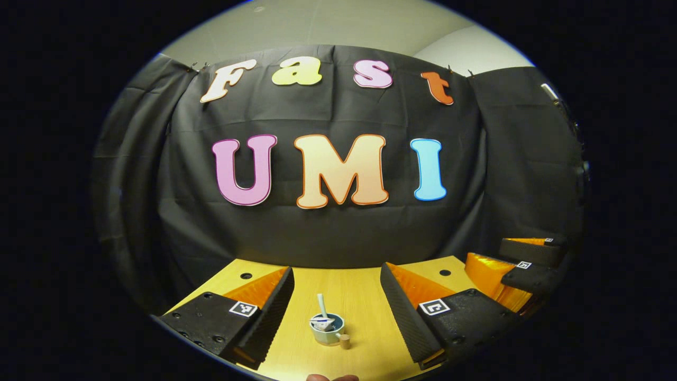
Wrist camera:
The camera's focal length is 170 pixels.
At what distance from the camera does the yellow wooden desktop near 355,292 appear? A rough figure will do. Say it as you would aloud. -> Forty-eight centimetres
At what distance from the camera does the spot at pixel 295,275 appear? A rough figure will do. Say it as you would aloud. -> Fifty-eight centimetres
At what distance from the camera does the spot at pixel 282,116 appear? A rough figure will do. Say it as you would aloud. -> Fifty-six centimetres
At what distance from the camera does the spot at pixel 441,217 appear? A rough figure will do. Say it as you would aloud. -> Sixty-three centimetres
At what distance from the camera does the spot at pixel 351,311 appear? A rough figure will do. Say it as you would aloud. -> Thirty-eight centimetres
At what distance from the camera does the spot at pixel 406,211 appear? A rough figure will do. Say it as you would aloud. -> Sixty-two centimetres
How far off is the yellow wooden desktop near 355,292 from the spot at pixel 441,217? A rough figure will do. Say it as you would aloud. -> Forty-nine centimetres
